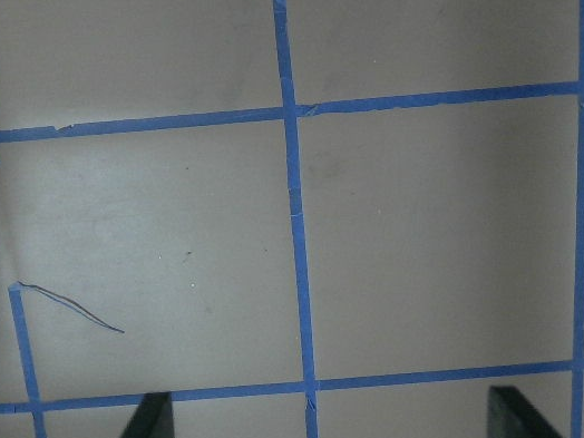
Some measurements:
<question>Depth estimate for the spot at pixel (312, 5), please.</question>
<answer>I'd say 403 millimetres.</answer>
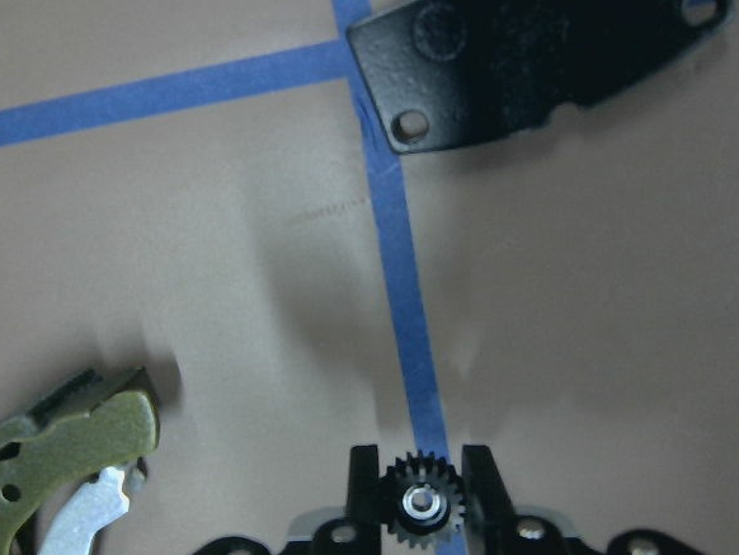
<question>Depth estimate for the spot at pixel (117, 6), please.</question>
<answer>I'd say 161 millimetres.</answer>
